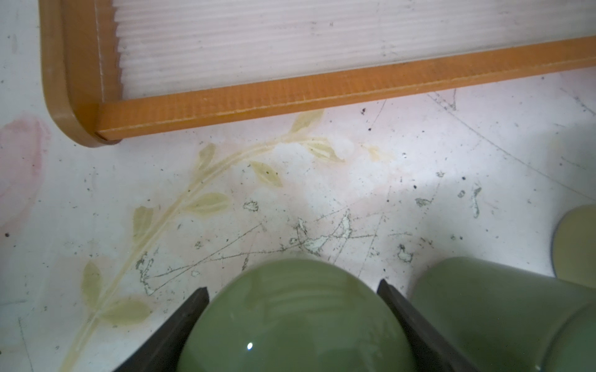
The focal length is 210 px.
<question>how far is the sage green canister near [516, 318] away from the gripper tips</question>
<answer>approx. 95 millimeters</answer>
